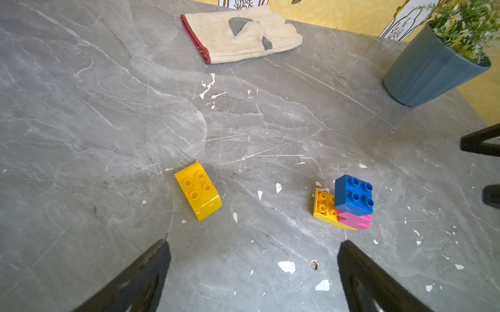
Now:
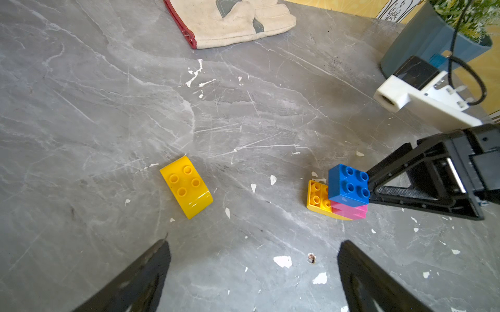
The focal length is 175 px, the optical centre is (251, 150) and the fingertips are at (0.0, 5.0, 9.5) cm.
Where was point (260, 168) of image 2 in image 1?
[266, 176]
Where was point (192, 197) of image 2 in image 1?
[204, 200]
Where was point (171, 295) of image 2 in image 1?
[181, 293]
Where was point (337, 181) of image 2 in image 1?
[343, 190]
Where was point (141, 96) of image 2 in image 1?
[159, 106]
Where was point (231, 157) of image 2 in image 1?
[239, 164]
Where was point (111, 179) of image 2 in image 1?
[130, 181]
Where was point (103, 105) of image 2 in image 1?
[125, 113]
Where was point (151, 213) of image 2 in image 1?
[165, 214]
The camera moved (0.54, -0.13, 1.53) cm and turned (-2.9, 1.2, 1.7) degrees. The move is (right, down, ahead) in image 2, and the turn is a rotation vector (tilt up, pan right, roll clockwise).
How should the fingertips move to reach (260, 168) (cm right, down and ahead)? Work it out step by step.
In image 1: (266, 176)
Lens distortion: small
Without the rotation = (266, 176) rotated by (2.9, -1.2, -1.7) degrees = (263, 167)
Parallax in x = 263 - 260 = 3 px, too small to triangulate
Estimated depth ~ 23.9 cm
Right of the camera ~ 1.2 cm
Down from the camera ~ 2.3 cm
Offset = (right, down, depth) - fingertips = (1.2, 2.3, 23.9) - (0.0, 5.0, 9.5) = (1.2, -2.7, 14.4) cm
Is that point where the fingertips would close? no
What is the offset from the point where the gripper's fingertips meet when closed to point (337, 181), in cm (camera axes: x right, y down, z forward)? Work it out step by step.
In image 1: (343, 190)
Lens distortion: small
Without the rotation = (343, 190) rotated by (2.9, -1.2, -1.7) degrees = (338, 178)
Parallax in y = 178 - 181 = -3 px, too small to triangulate
Estimated depth ~ 18.9 cm
Right of the camera ~ 9.4 cm
Down from the camera ~ 3.1 cm
Offset = (right, down, depth) - fingertips = (9.4, 3.1, 18.9) - (0.0, 5.0, 9.5) = (9.4, -1.9, 9.4) cm
Is that point where the fingertips would close? no
